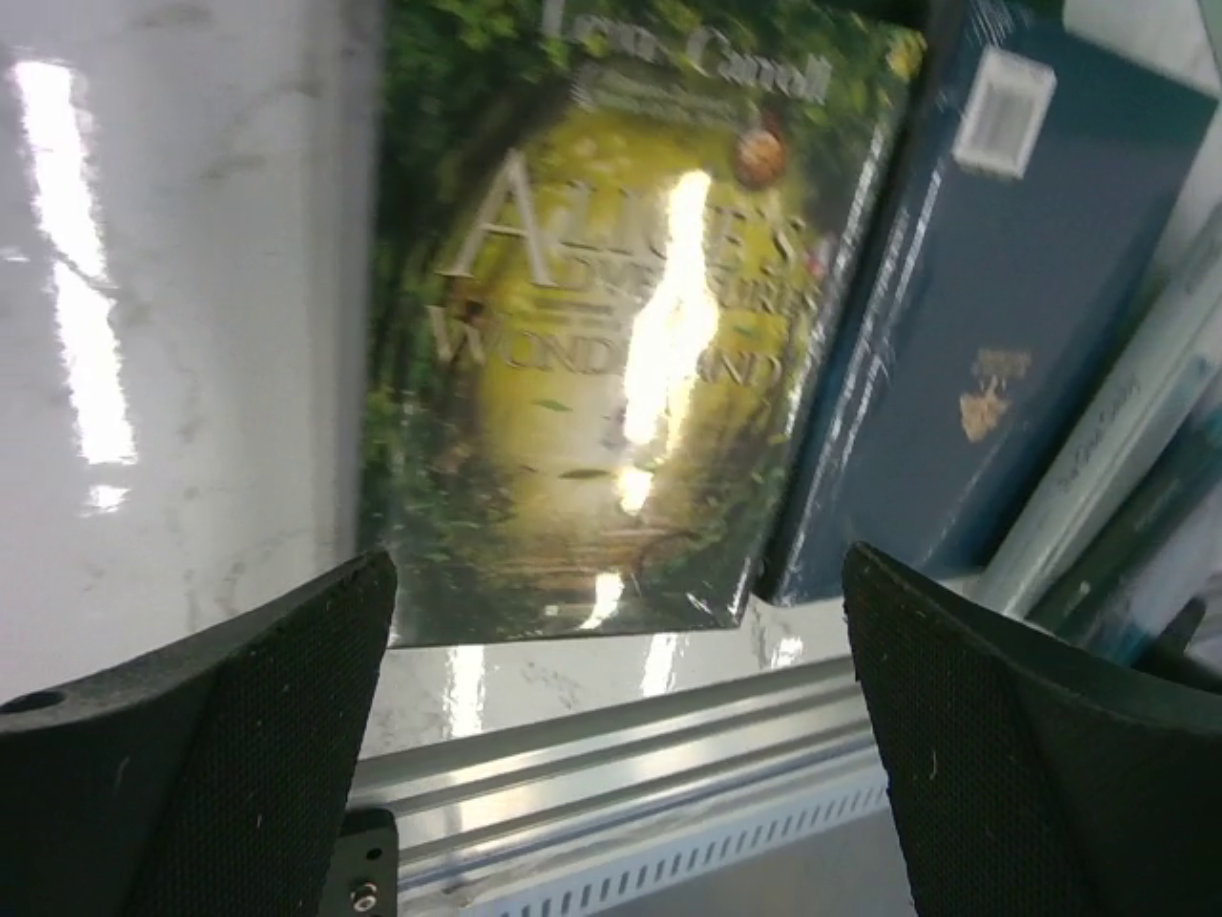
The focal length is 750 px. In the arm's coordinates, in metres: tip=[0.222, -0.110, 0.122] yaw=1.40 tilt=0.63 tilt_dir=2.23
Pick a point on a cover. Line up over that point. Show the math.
Cover: at (625, 199)
Where the gripper would land: (482, 410)
Offset right in the image ≈ 0.043 m
Offset up in the image ≈ 0.059 m
Image right, in the arm's axes = (cos(yaw), sin(yaw)) = (cos(1.40), sin(1.40)) = (0.170, 0.985)
Image up, in the arm's axes = (-sin(yaw), cos(yaw)) = (-0.985, 0.170)
Move = offset right × image right + offset up × image up = 0.043 × (0.170, 0.985) + 0.059 × (-0.985, 0.170) = (-0.051, 0.052) m
Target = tip + move = (0.222, -0.110) + (-0.051, 0.052) = (0.171, -0.058) m
Length of the move = √((-0.051)² + 0.052²) = 0.073 m
Lined up already (within 0.02 m)? 0.073 ≥ 0.02, so no
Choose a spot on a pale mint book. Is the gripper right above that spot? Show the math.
Pale mint book: at (1169, 362)
Where the gripper would land: (482, 410)
Offset right in the image ≈ 0.281 m
Offset up in the image ≈ -0.013 m (measured parallel to the ground, though from here the point appears above the landing spot)
Image right, in the arm's axes = (cos(yaw), sin(yaw)) = (cos(1.40), sin(1.40)) = (0.170, 0.985)
Image up, in the arm's axes = (-sin(yaw), cos(yaw)) = (-0.985, 0.170)
Move = offset right × image right + offset up × image up = 0.281 × (0.170, 0.985) + (-0.013) × (-0.985, 0.170) = (0.061, 0.275) m
Target = tip + move = (0.222, -0.110) + (0.061, 0.275) = (0.283, 0.165) m
Length of the move = √(0.061² + 0.275²) = 0.282 m
Lined up (within 0.02 m)? 0.282 ≥ 0.02, so no
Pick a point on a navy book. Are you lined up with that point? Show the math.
Navy book: at (1051, 151)
Where the gripper would land: (482, 410)
Offset right in the image ≈ 0.197 m
Offset up in the image ≈ 0.069 m
Image right, in the arm's axes = (cos(yaw), sin(yaw)) = (cos(1.40), sin(1.40)) = (0.170, 0.985)
Image up, in the arm's axes = (-sin(yaw), cos(yaw)) = (-0.985, 0.170)
Move = offset right × image right + offset up × image up = 0.197 × (0.170, 0.985) + 0.069 × (-0.985, 0.170) = (-0.034, 0.206) m
Target = tip + move = (0.222, -0.110) + (-0.034, 0.206) = (0.188, 0.096) m
Length of the move = √((-0.034)² + 0.206²) = 0.209 m
Lined up (within 0.02 m)? 0.209 ≥ 0.02, so no
